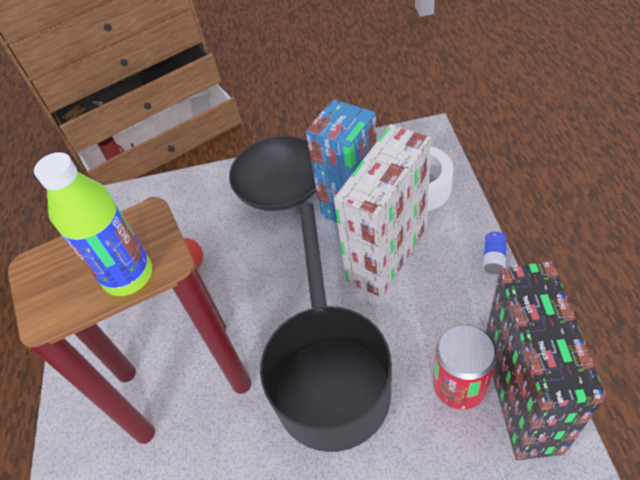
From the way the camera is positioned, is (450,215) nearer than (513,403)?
No

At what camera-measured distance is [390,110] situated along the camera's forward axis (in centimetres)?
237.5

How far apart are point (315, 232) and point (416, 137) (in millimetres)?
198

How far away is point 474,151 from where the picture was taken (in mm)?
2184

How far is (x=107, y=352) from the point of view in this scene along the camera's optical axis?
79.4 centimetres

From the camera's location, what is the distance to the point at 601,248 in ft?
6.12

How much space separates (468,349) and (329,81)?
200.4 centimetres

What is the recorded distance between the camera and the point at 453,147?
1074mm

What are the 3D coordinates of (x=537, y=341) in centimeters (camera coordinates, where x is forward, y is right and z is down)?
(62.2, 23.3, 10.9)

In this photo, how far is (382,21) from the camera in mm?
2757

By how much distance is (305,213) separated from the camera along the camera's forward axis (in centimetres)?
86.0

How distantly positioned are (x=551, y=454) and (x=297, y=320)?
0.36 metres

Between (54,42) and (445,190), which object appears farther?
(54,42)

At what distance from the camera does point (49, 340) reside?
57.2 centimetres

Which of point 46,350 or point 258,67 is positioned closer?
point 46,350

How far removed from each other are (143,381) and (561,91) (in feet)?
6.80

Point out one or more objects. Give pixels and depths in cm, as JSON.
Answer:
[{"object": "bowl", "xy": [274, 173], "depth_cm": 108.3}]

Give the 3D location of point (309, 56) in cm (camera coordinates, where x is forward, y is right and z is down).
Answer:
(265.9, -4.8, -84.1)
